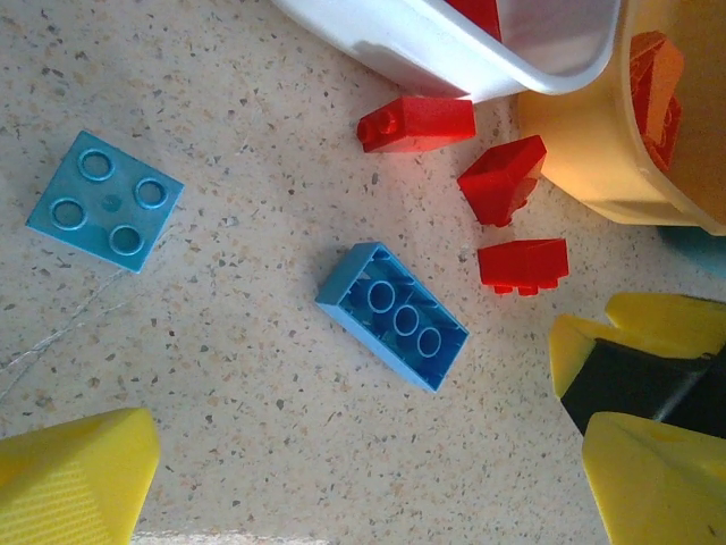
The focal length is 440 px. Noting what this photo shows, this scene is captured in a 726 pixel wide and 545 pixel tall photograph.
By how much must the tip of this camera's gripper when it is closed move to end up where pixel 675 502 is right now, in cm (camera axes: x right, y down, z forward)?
(4.7, 0.1, -2.6)

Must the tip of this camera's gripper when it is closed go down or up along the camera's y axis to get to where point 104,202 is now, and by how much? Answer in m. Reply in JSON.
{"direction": "up", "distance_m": 0.054}

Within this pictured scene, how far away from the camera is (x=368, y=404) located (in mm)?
199

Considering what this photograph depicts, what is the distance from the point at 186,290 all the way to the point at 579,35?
19.6 centimetres

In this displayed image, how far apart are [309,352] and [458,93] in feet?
0.415

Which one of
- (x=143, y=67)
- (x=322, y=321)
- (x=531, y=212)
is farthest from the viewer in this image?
(x=531, y=212)

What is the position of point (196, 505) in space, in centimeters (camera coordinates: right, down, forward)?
(-6.1, 8.6, 16.1)

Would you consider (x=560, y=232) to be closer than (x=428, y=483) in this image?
No

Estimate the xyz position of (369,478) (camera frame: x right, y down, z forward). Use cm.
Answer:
(0.3, 9.4, 20.0)

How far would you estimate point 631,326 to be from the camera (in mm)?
254

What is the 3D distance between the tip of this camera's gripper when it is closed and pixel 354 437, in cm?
11.0

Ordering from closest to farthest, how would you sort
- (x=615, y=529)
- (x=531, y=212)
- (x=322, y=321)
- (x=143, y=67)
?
1. (x=615, y=529)
2. (x=143, y=67)
3. (x=322, y=321)
4. (x=531, y=212)

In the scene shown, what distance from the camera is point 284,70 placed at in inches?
6.95

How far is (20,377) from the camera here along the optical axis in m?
0.134

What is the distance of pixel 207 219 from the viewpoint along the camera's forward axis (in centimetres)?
16.2

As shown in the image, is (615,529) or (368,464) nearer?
(615,529)

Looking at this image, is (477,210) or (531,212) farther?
(531,212)

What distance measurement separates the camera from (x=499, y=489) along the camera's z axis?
0.245 metres

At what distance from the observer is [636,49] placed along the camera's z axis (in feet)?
0.830

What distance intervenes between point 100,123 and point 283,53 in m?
0.074

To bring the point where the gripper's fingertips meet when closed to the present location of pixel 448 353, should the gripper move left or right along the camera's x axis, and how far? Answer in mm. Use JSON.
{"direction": "right", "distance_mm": 37}

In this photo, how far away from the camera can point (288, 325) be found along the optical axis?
179 mm

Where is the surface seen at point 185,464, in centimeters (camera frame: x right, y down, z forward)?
(-6.4, 7.0, 15.9)

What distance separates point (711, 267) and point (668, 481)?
0.360m

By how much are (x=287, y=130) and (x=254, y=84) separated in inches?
0.81

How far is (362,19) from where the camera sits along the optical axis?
0.503ft

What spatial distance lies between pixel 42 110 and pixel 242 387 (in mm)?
114
